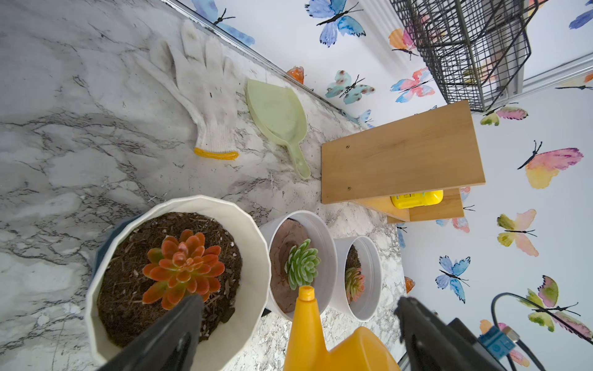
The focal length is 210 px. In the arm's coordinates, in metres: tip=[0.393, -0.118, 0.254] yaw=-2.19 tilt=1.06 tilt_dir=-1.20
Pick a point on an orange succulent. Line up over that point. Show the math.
Orange succulent: at (182, 266)
Spot straight below the gripper: (196, 289)
Offset right in the image: about -0.013 m
Offset up in the image: about 0.017 m
Image right, in the arm's axes = (cos(yaw), sin(yaw)) = (cos(-2.19), sin(-2.19)) = (-0.580, -0.814)
Image up, in the arm's axes = (-sin(yaw), cos(yaw)) = (0.814, -0.580)
Move = offset right * image right + offset up * image up = -0.013 * (-0.580, -0.814) + 0.017 * (0.814, -0.580) = (0.021, 0.001) m
Goal = tip + move = (0.393, -0.118) + (0.021, 0.001) = (0.414, -0.117) m
Distance to move = sqrt(0.021^2 + 0.001^2) = 0.021 m
Lined up before moving (within 0.02 m)? 0.021 >= 0.02, so no
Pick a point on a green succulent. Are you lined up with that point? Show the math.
Green succulent: at (301, 263)
Spot straight below the gripper: (196, 289)
Offset right in the image: about 0.127 m
Offset up in the image: about 0.022 m
Image right, in the arm's axes = (cos(yaw), sin(yaw)) = (cos(-2.19), sin(-2.19)) = (-0.580, -0.814)
Image up, in the arm's axes = (-sin(yaw), cos(yaw)) = (0.814, -0.580)
Move = offset right * image right + offset up * image up = 0.127 * (-0.580, -0.814) + 0.022 * (0.814, -0.580) = (-0.056, -0.116) m
Goal = tip + move = (0.393, -0.118) + (-0.056, -0.116) = (0.337, -0.234) m
Distance to move = sqrt((-0.056)^2 + (-0.116)^2) = 0.129 m
Lined up (within 0.02 m)? 0.129 >= 0.02, so no
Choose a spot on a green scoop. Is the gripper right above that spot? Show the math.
Green scoop: at (279, 119)
Spot straight below the gripper: (196, 289)
Offset right in the image: about 0.156 m
Offset up in the image: about 0.299 m
Image right, in the arm's axes = (cos(yaw), sin(yaw)) = (cos(-2.19), sin(-2.19)) = (-0.580, -0.814)
Image up, in the arm's axes = (-sin(yaw), cos(yaw)) = (0.814, -0.580)
Move = offset right * image right + offset up * image up = 0.156 * (-0.580, -0.814) + 0.299 * (0.814, -0.580) = (0.153, -0.300) m
Goal = tip + move = (0.393, -0.118) + (0.153, -0.300) = (0.546, -0.418) m
Distance to move = sqrt(0.153^2 + (-0.300)^2) = 0.337 m
Lined up (within 0.02 m)? 0.337 >= 0.02, so no
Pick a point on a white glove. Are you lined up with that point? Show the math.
White glove: at (205, 95)
Spot straight below the gripper: (196, 289)
Offset right in the image: about 0.002 m
Offset up in the image: about 0.254 m
Image right, in the arm's axes = (cos(yaw), sin(yaw)) = (cos(-2.19), sin(-2.19)) = (-0.580, -0.814)
Image up, in the arm's axes = (-sin(yaw), cos(yaw)) = (0.814, -0.580)
Move = offset right * image right + offset up * image up = 0.002 * (-0.580, -0.814) + 0.254 * (0.814, -0.580) = (0.206, -0.149) m
Goal = tip + move = (0.393, -0.118) + (0.206, -0.149) = (0.599, -0.267) m
Distance to move = sqrt(0.206^2 + (-0.149)^2) = 0.254 m
Lined up (within 0.02 m)? 0.254 >= 0.02, so no
